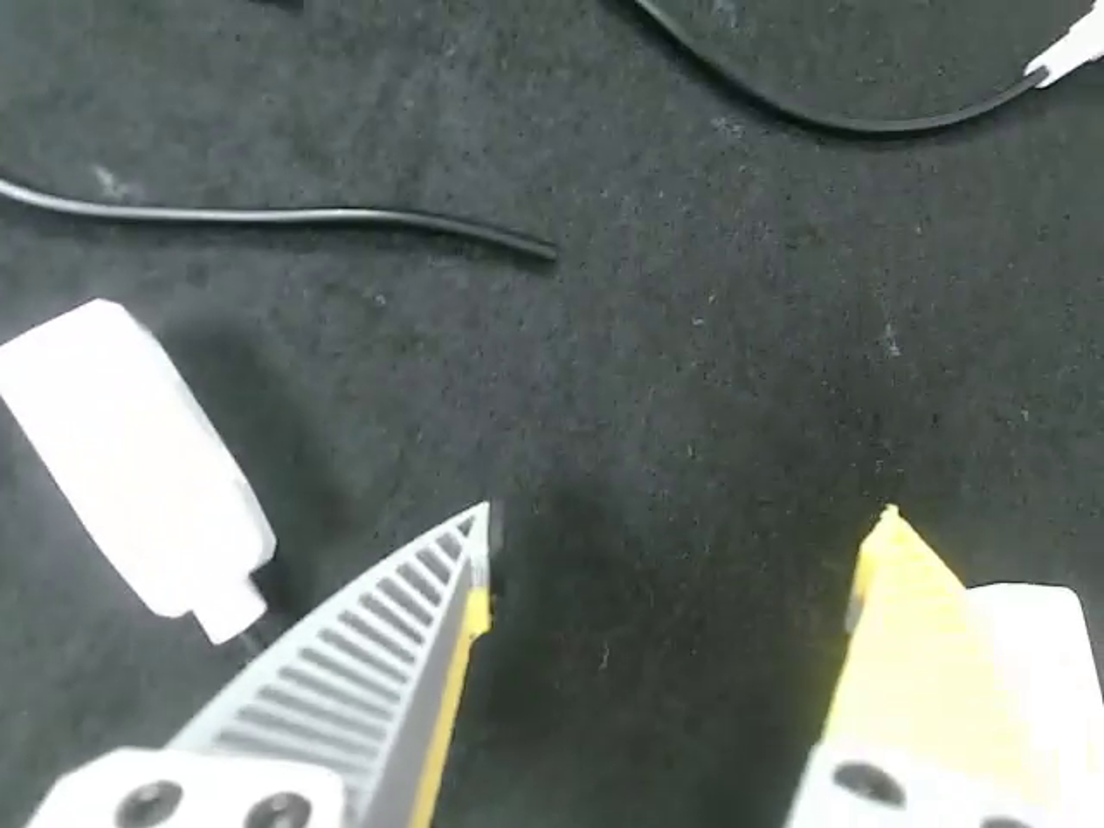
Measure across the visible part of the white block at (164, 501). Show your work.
Actual size ≈ 6.0 cm
Edge pixels: (49, 321), (245, 629)
Size in pixels = √((245 - 49)² + (629 - 321)²) = 365 px
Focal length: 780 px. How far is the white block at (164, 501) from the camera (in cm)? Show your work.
Distance from the camera = focal length · actual size / size in pixels = 780 · 6.0 / 365 = 12.8 cm
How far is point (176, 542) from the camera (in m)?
0.125
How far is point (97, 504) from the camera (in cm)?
12.2
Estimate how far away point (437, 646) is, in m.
0.101
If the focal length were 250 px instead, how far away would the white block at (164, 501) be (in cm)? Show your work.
Distance from the camera = focal length · actual size / size in pixels = 250 · 6.0 / 365 = 4.1 cm
